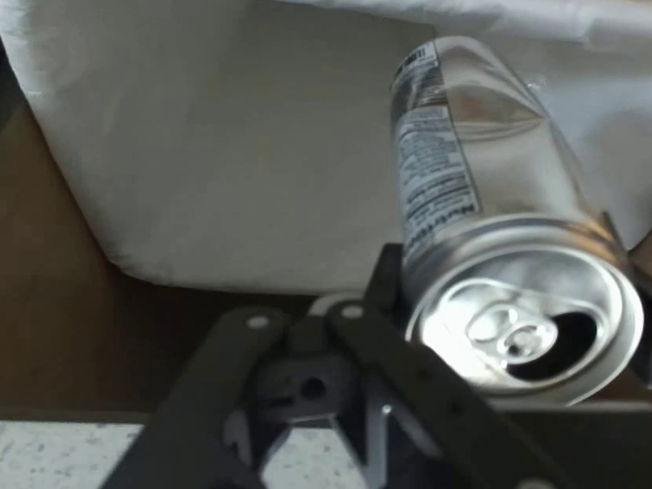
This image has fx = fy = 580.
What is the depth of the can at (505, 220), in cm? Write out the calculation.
Physical size ≈ 5.0 cm
Opposite edges: (402, 227), (605, 214)
Size in the image = sqrt((605 - 402)^2 + (227 - 214)^2) = 203 px
Distance = focal length * physical size / size in the image = 580 * 5.0 / 203 = 14.3 cm
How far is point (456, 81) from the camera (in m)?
0.199
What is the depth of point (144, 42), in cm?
32.4
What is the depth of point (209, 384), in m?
0.097
